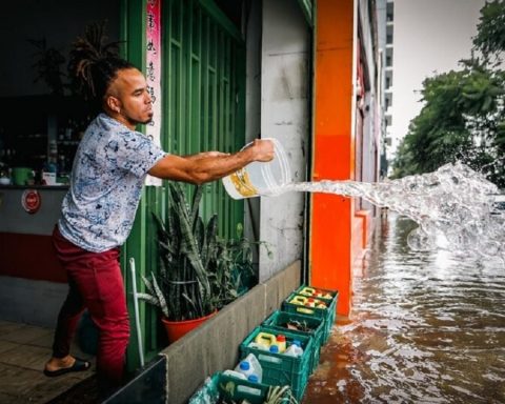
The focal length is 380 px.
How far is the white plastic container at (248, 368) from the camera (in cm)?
264.2
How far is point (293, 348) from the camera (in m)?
2.756
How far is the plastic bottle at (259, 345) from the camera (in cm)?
287.5
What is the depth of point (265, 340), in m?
3.035
